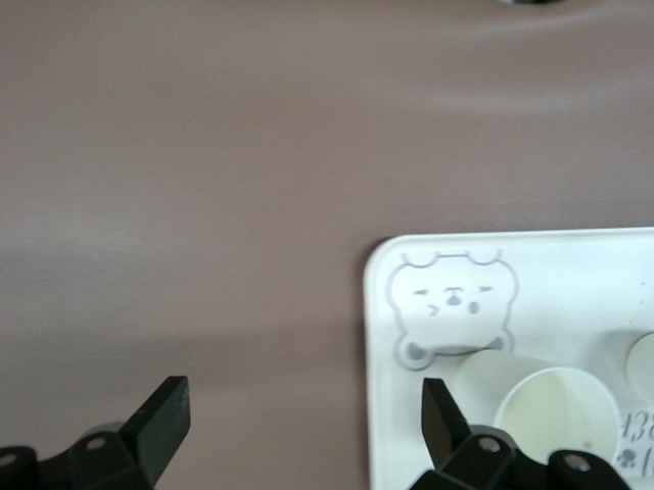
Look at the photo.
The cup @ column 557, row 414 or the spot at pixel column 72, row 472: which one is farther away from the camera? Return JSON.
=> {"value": "cup @ column 557, row 414"}
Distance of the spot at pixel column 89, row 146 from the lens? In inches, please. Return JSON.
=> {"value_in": 11.2}
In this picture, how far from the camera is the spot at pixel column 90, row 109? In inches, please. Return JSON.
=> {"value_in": 11.2}
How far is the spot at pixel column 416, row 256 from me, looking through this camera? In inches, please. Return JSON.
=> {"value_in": 11.7}
